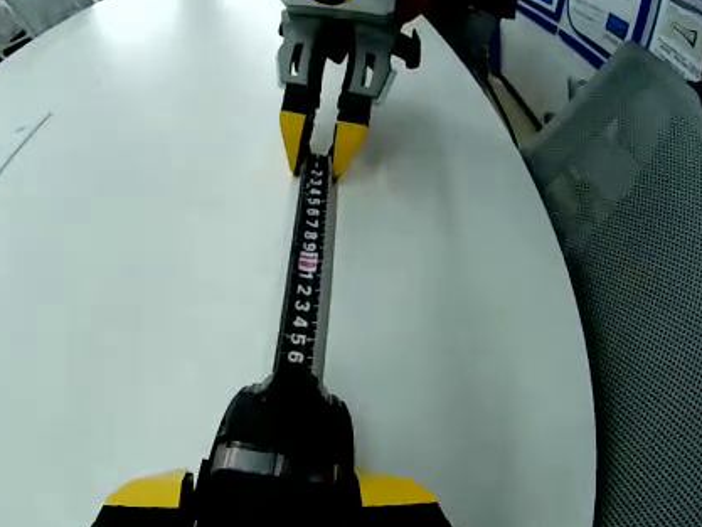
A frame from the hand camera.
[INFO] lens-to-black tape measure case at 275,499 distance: 7.4cm
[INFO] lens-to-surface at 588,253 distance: 26.9cm
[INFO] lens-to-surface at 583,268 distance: 27.1cm
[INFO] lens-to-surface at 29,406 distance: 13.7cm
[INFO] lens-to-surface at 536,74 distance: 156.4cm
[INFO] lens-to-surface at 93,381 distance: 15.7cm
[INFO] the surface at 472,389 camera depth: 19.0cm
